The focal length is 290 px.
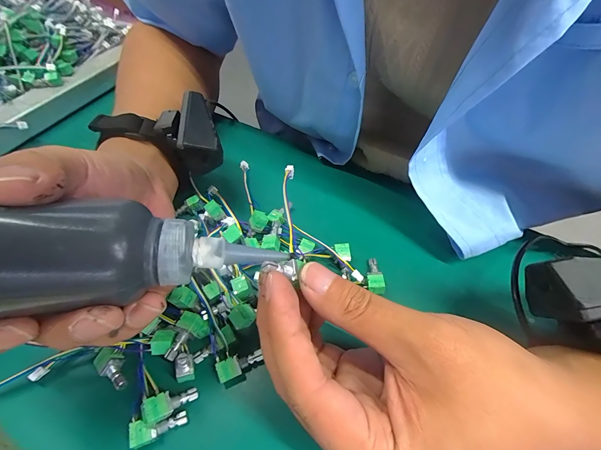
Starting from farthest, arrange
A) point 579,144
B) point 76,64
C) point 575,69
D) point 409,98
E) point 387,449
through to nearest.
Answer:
point 76,64, point 409,98, point 579,144, point 575,69, point 387,449

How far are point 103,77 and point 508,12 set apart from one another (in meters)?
0.448

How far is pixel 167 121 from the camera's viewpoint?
218mm

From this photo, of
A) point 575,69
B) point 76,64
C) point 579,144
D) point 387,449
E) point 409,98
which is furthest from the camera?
point 76,64

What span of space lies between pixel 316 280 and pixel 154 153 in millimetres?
174

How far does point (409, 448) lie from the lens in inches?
4.10

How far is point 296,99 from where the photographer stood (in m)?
0.255

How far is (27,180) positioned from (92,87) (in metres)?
0.361

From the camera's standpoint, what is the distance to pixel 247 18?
0.221 metres

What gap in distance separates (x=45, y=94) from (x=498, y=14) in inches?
17.28

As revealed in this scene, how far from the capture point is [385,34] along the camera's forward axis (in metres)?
0.189

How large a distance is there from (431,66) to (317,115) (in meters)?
0.098

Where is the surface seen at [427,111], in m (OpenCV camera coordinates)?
(0.096, -0.086, 0.217)

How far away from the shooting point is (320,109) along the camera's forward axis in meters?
0.252

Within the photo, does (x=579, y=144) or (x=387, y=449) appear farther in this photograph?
(x=579, y=144)

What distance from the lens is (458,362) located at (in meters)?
0.112

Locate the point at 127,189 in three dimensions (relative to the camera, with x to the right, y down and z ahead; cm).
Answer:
(-10.5, -2.2, 17.5)

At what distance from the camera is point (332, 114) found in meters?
0.250

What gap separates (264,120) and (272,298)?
0.322 meters

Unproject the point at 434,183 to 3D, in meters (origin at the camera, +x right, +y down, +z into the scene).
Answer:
(0.099, -0.031, 0.213)

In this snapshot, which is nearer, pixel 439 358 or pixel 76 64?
pixel 439 358

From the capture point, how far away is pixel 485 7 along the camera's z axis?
0.541ft

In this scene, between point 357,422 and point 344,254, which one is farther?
point 344,254
